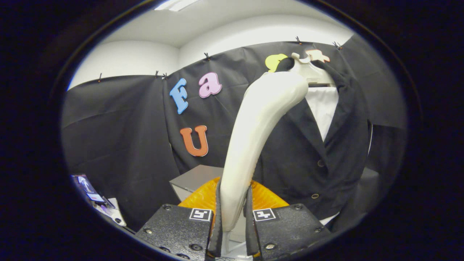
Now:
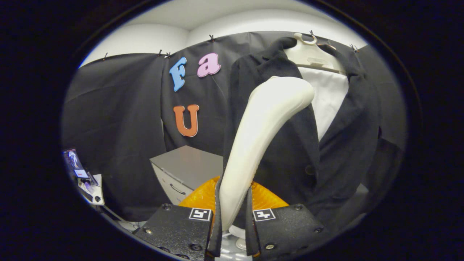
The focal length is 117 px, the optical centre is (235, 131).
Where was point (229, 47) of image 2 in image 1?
[226, 65]
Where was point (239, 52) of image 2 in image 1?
[237, 69]
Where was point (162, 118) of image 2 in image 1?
[170, 141]
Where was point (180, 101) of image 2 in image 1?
[186, 123]
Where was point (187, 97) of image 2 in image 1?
[192, 119]
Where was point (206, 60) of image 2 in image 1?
[206, 80]
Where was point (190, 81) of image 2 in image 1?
[194, 102]
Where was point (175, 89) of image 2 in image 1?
[179, 111]
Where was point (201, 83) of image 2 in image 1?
[205, 103]
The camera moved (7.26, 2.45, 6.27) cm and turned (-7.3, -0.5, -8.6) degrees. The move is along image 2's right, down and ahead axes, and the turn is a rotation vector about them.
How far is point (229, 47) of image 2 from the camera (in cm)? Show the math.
Same point in image 1: (226, 65)
Lens distortion: too large to triangulate
Estimated depth ≈ 62.6 cm
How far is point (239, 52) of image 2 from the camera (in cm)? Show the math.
Same point in image 1: (237, 69)
Lens distortion: too large to triangulate
Estimated depth ≈ 61.4 cm
